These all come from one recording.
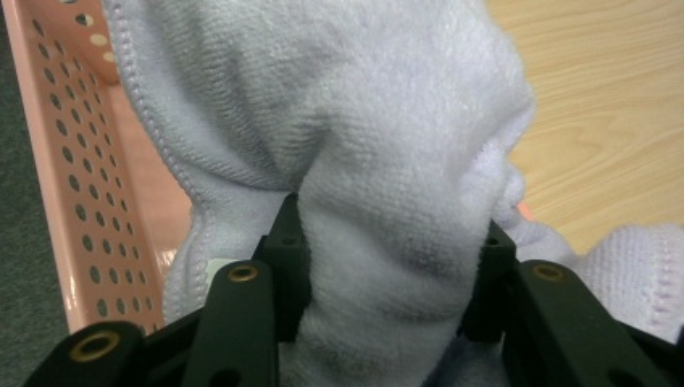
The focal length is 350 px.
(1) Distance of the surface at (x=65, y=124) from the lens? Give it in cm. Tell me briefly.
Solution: 17.6 centimeters, roughly.
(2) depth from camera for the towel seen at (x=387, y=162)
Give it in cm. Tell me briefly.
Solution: Maybe 6.5 centimeters.
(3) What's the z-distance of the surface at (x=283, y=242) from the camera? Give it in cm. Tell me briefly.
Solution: Around 7.6 centimeters.
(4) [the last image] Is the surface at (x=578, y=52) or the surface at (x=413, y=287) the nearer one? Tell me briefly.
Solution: The surface at (x=413, y=287) is closer to the camera.
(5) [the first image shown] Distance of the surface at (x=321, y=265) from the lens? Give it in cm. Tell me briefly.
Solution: Maybe 7.4 centimeters.
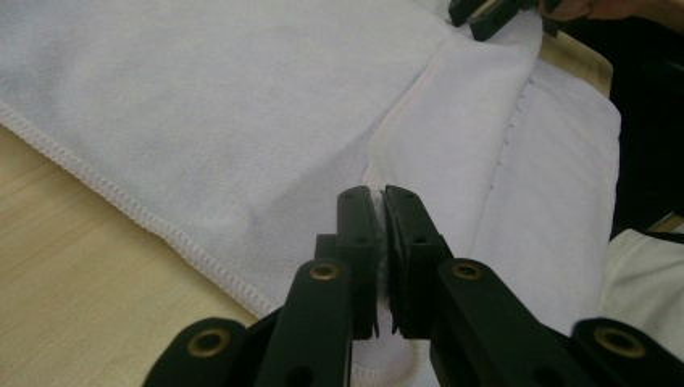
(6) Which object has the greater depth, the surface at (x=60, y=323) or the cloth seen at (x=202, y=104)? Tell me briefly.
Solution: The cloth seen at (x=202, y=104).
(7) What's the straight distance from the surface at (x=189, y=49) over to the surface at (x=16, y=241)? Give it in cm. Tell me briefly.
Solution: About 12.4 centimeters.
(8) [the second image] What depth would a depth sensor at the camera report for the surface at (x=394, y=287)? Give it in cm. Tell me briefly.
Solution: Approximately 8.9 centimeters.
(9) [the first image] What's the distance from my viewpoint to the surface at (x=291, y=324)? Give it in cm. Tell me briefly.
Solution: About 7.9 centimeters from the camera.
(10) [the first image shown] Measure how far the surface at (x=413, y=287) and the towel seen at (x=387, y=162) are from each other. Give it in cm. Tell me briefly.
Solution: Approximately 2.6 centimeters.
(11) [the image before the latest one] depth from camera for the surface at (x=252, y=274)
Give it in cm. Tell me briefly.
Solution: Somewhere near 7.1 centimeters.
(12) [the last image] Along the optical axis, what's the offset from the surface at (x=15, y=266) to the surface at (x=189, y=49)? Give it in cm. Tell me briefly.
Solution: 7.4 centimeters farther.
